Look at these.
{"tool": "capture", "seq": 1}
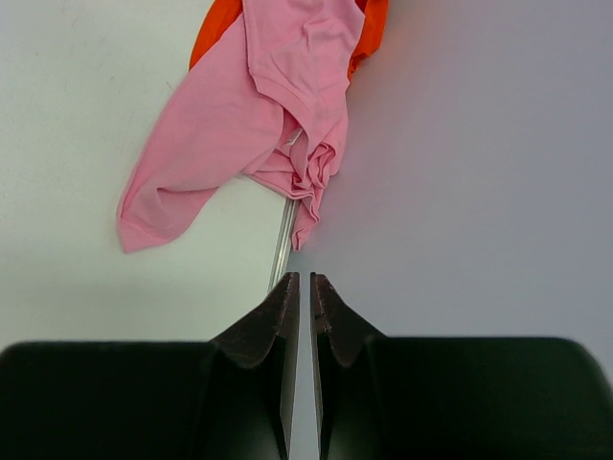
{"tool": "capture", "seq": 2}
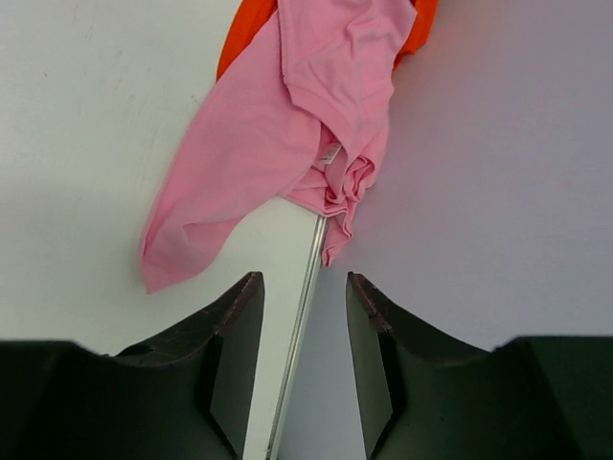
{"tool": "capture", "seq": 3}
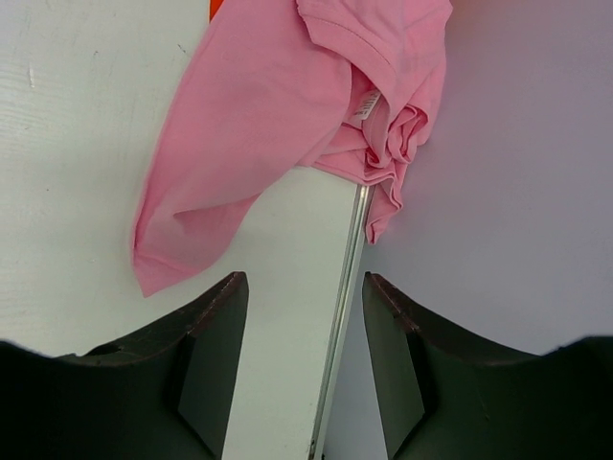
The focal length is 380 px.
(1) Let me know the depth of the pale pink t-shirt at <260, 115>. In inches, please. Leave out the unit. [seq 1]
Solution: 16.3
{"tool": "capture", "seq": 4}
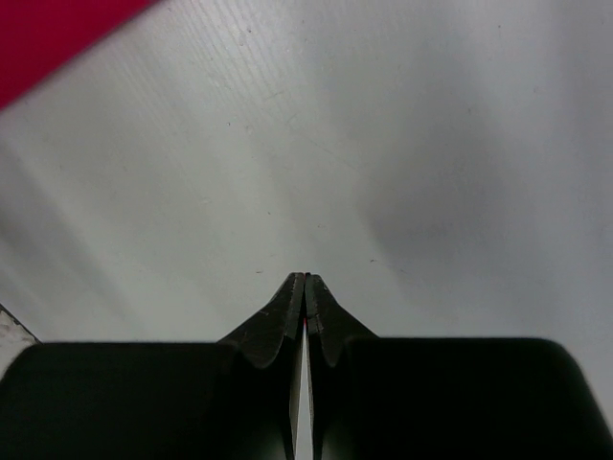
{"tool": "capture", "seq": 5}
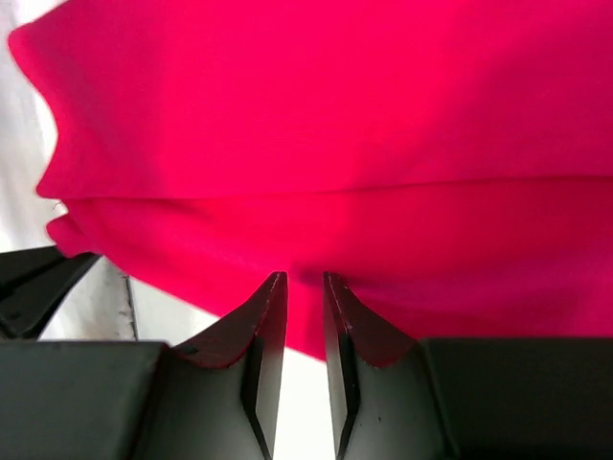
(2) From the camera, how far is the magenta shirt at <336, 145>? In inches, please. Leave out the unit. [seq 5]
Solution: 5.6
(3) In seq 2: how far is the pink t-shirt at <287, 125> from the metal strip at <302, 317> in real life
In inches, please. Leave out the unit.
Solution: 8.8
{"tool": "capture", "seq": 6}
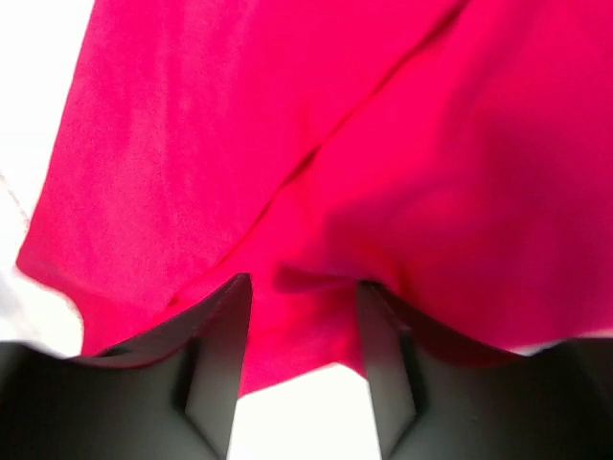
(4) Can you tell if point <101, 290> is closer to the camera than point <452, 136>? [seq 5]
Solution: no
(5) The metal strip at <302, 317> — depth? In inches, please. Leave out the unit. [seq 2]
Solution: 17.9
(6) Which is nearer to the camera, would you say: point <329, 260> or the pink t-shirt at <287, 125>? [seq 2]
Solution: pink t-shirt at <287, 125>
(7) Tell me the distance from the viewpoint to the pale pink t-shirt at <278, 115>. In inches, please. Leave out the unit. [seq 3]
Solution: 10.5
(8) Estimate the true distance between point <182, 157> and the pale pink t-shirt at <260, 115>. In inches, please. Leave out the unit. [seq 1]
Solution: 4.1
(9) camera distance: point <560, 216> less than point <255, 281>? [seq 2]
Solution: no
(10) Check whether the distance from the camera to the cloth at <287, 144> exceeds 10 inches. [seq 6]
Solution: no
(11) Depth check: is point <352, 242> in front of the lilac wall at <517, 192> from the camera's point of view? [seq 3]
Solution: no
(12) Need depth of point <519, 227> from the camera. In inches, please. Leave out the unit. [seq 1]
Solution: 13.8
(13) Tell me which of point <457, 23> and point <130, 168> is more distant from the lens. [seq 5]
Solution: point <130, 168>
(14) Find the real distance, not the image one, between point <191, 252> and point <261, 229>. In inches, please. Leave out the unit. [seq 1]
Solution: 3.7
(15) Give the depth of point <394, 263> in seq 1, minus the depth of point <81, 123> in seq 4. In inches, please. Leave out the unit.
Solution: 9.3
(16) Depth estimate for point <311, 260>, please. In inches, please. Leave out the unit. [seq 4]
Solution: 8.6
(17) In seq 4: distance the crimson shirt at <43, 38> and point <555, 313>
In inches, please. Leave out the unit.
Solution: 11.8
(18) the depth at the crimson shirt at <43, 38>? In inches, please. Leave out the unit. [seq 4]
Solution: 6.9
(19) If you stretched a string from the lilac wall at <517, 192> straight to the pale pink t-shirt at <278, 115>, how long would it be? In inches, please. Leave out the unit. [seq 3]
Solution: 8.1
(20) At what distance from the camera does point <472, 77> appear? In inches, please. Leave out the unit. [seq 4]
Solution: 6.1
